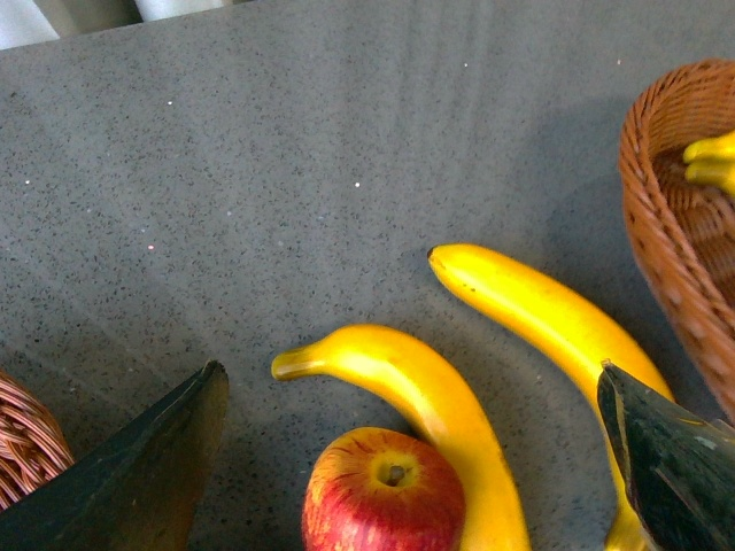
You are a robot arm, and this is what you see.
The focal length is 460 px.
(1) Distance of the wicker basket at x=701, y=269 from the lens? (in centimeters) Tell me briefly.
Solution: The depth of the wicker basket at x=701, y=269 is 23 cm.
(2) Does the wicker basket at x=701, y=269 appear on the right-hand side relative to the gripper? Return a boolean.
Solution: True
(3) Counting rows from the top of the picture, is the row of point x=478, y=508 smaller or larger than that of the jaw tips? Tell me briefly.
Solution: The row number is larger for point x=478, y=508.
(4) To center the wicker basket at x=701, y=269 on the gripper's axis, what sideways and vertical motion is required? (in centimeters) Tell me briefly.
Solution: Shift 16 cm to the right and 4 cm down.
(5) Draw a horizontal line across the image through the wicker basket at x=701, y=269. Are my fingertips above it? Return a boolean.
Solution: False.
